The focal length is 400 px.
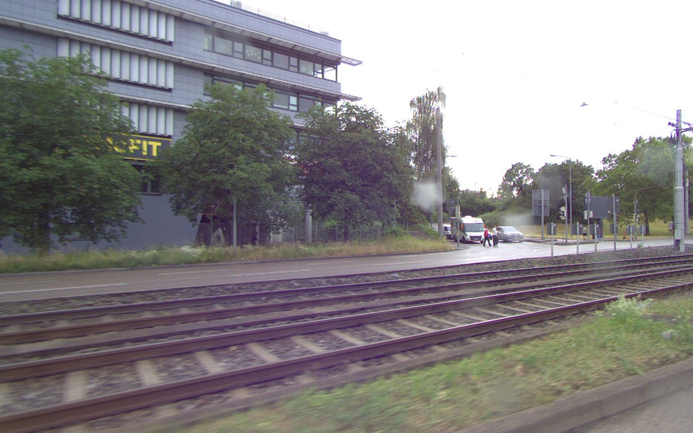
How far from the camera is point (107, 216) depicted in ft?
62.8

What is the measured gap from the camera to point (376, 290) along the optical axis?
9009 mm

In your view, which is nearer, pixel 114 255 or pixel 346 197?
pixel 114 255

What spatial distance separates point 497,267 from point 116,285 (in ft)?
37.6

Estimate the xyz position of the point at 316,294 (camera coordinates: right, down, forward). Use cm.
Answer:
(-71, 175, 943)

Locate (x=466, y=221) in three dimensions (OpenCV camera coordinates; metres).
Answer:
(14.52, 0.56, 48.47)

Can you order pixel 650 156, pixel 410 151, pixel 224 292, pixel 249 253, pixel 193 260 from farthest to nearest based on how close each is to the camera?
pixel 650 156, pixel 410 151, pixel 249 253, pixel 193 260, pixel 224 292

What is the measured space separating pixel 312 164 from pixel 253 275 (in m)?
20.5

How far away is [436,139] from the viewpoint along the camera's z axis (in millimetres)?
41796

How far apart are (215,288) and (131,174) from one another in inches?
531

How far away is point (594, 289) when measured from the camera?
9.67 m

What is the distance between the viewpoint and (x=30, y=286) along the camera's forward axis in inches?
414

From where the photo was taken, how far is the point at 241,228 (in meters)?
35.2

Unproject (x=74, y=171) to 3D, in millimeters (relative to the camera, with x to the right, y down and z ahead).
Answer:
(-11254, -1795, 16918)

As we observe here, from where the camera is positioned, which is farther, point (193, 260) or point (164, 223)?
point (164, 223)

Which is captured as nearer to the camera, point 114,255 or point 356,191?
point 114,255

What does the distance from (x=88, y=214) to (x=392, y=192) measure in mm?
16920

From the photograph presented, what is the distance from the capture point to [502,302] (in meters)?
8.13

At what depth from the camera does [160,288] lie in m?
8.70

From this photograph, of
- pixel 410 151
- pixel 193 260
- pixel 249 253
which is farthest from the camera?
pixel 410 151

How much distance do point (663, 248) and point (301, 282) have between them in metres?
23.7

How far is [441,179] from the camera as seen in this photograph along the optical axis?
161 ft

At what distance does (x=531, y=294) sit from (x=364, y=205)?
17.9m
